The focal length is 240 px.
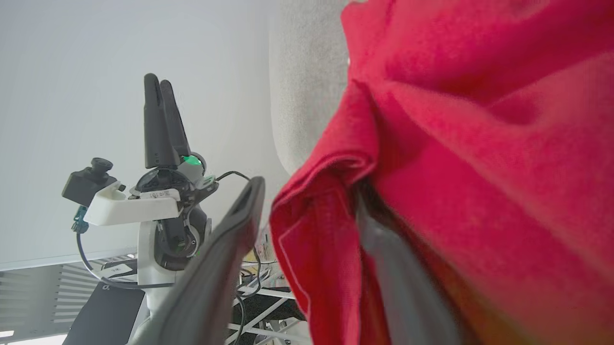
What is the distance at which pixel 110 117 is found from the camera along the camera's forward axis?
0.554m

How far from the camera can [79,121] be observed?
533mm

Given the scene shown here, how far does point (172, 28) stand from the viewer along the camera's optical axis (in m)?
0.558

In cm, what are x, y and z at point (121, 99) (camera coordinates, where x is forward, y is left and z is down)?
(55.3, 44.8, -17.3)

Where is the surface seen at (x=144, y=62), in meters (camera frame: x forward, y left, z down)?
(0.553, 0.392, -0.262)

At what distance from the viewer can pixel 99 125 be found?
54.9 cm

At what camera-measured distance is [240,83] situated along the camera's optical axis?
0.634m

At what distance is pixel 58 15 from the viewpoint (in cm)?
47.0

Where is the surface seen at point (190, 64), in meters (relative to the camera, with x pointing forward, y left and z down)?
(0.588, 0.295, -0.269)

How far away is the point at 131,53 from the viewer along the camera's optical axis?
0.540m

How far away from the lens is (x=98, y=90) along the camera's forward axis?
0.532 meters

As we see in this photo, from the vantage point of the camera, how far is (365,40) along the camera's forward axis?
12.4cm
